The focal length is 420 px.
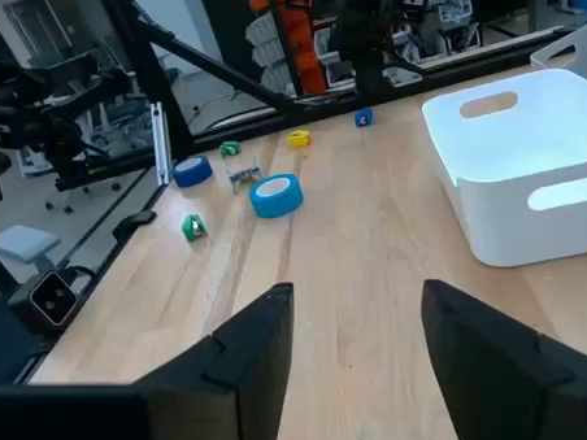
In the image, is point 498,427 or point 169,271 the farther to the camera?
point 169,271

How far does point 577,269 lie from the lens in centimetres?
25.9

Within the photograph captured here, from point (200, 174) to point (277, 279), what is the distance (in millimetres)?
267

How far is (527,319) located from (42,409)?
262mm

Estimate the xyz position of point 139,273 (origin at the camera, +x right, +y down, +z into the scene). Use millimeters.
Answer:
(-147, 51, 410)

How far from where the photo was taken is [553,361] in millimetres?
61

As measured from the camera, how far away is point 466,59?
2.167 feet

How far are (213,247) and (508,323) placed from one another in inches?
13.90

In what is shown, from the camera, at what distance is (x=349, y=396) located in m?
0.235

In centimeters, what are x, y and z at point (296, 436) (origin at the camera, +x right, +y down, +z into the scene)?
(0.2, 11.8, 22.5)

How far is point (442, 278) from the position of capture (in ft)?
0.947

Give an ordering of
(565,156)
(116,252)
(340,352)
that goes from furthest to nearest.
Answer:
(116,252) > (565,156) > (340,352)

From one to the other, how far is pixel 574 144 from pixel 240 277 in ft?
1.009

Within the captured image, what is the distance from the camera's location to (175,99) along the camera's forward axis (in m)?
0.750

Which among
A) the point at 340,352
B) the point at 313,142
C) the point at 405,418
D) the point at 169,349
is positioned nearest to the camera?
the point at 405,418

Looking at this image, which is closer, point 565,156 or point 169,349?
point 169,349

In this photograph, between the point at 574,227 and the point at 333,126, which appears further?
the point at 333,126

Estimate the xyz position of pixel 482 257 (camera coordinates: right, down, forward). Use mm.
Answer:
(132, 26, 286)

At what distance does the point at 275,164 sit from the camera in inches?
20.93

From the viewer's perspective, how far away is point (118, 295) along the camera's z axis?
15.32 inches

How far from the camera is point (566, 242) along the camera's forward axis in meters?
0.270

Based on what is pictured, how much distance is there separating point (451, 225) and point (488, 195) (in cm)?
7.8

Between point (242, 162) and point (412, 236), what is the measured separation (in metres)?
0.299
